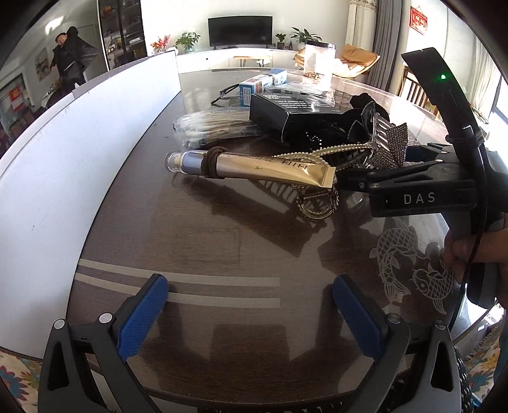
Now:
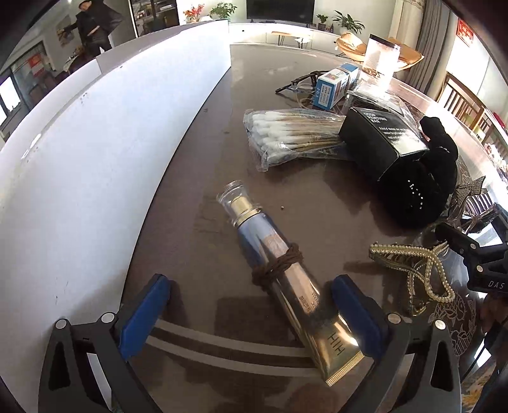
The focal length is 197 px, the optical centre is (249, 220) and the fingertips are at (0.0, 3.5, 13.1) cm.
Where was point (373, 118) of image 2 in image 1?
[272, 97]
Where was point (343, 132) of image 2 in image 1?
[251, 114]
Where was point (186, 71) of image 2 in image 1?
[137, 98]
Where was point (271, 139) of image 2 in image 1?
[190, 130]
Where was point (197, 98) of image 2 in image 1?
[148, 117]
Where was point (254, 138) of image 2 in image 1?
[179, 133]
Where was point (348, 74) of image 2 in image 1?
[272, 76]
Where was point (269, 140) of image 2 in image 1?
[189, 132]
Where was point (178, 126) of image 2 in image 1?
[131, 138]
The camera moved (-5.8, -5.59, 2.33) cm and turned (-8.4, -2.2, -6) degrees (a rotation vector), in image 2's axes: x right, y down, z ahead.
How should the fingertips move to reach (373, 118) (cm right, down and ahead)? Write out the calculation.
In image 1: (272, 97)
Lens distortion: too large to triangulate
Estimated depth: about 11.9 cm
Right of the camera: about 10.0 cm
Down from the camera: about -8.2 cm
Offset = (right, down, depth) - fingertips = (10.0, -8.2, 11.9) - (0.0, 3.5, 13.1) = (10.0, -11.7, -1.2) cm
Between the fingers? no
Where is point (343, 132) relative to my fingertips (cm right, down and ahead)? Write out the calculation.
In image 1: (251, 114)
Lens distortion: too large to triangulate
Estimated depth: about 13.8 cm
Right of the camera: about 7.9 cm
Down from the camera: about -7.4 cm
Offset = (right, down, depth) - fingertips = (7.9, -7.4, 13.8) - (0.0, 3.5, 13.1) = (7.9, -10.9, 0.7) cm
Between the fingers? no
